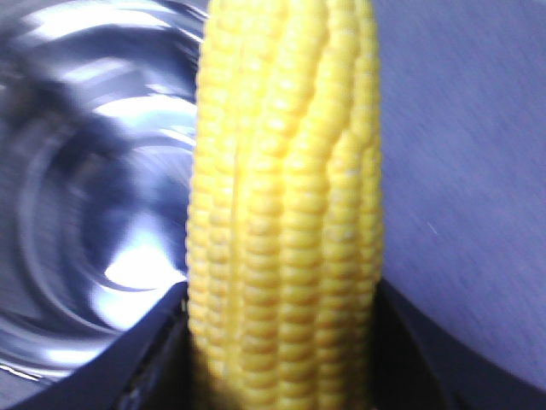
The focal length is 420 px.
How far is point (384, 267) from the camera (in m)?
0.352
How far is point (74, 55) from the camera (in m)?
0.297
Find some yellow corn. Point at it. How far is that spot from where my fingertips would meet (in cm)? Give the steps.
Where the fingertips would meet: at (281, 310), depth: about 11.7 cm
Yellow corn: at (285, 228), depth: about 8.3 cm
Ahead = object depth - fingertip depth = 8.3 - 11.7 = -3.4 cm
Right of the fingertips: about 0.0 cm
Down from the fingertips: about -2.5 cm
Straight-line distance = sqrt(ahead^2 + right^2 + down^2) = sqrt((-3.4)^2 + 0.0^2 + (-2.5)^2) = 4.2 cm
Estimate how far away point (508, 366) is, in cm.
32.3
